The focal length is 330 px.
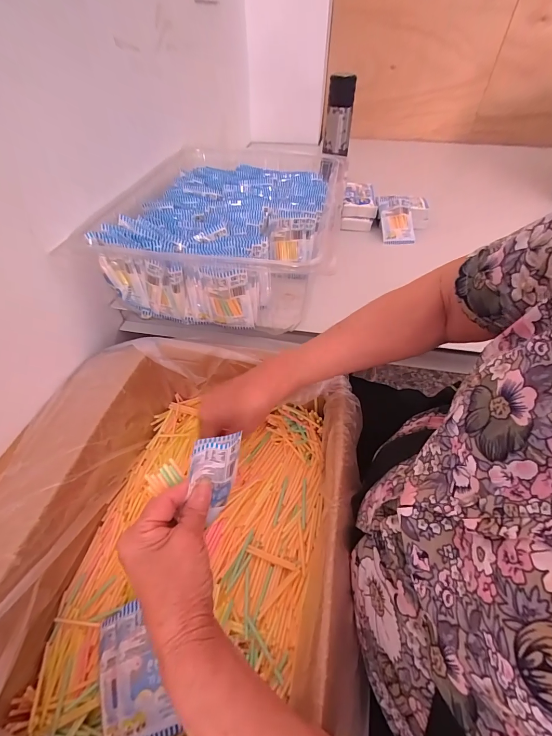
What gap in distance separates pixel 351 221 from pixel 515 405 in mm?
612

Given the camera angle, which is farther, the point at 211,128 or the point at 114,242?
the point at 211,128

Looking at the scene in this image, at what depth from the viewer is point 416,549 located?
0.225 metres

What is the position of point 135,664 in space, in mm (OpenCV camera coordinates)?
(-131, 276, 304)

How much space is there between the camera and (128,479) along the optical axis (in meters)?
0.448

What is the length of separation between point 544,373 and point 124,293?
0.479m

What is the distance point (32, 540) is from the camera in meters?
0.290

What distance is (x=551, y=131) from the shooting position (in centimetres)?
117.3

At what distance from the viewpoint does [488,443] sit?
0.683 feet

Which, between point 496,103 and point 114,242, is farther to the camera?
point 496,103

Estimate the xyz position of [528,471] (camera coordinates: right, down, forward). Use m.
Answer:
(0.144, 0.059, 0.186)

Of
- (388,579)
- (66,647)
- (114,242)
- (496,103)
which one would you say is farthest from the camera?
(496,103)

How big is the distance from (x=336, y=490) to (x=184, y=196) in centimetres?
53.9

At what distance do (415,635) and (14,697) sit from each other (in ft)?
1.199

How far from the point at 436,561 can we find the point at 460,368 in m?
0.352

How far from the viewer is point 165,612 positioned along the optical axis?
8.95 inches

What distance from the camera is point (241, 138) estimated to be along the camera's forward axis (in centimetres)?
124.8

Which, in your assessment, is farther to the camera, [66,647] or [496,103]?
[496,103]

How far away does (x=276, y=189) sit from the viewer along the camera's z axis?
625 millimetres

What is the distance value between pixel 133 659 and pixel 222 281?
1.328 ft

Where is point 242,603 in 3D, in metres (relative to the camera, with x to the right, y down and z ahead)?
(-0.035, 0.252, 0.350)

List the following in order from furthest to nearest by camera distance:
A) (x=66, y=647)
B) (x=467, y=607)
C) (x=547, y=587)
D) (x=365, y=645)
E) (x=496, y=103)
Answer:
(x=496, y=103) > (x=66, y=647) > (x=365, y=645) > (x=467, y=607) > (x=547, y=587)

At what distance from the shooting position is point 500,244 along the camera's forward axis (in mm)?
274
